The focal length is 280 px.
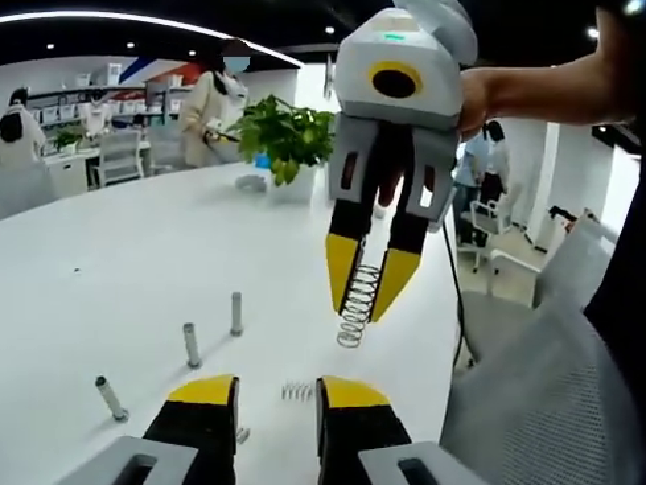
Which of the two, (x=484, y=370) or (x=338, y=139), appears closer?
(x=338, y=139)

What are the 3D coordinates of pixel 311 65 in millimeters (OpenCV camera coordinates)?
(-126, -3854, 5218)

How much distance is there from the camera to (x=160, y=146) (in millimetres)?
2119

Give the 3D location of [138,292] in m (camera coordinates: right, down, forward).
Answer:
(-0.273, 0.075, 0.345)

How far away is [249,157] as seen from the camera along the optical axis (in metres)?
0.905

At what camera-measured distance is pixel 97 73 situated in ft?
10.460

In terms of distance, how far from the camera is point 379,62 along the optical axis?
11.4cm

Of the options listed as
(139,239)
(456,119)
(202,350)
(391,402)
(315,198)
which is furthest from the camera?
(315,198)

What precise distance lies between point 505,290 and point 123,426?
2.891 metres

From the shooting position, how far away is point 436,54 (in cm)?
10.6

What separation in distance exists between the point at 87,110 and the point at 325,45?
4.442 meters

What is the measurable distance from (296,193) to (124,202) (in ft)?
1.809

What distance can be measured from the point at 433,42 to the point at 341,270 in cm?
13.9

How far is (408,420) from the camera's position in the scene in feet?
0.774

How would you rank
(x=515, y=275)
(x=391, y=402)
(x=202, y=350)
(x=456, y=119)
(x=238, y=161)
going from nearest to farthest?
(x=456, y=119)
(x=391, y=402)
(x=202, y=350)
(x=238, y=161)
(x=515, y=275)

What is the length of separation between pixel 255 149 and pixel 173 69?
18.547 ft

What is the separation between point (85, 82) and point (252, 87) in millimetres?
3600

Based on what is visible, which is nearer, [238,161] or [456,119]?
[456,119]

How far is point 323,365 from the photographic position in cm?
29.7

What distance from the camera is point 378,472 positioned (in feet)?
0.160

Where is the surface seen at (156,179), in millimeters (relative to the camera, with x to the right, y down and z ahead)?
(-702, -280, 1020)

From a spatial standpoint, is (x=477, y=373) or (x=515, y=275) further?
(x=515, y=275)

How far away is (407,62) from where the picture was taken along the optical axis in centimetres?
11.1
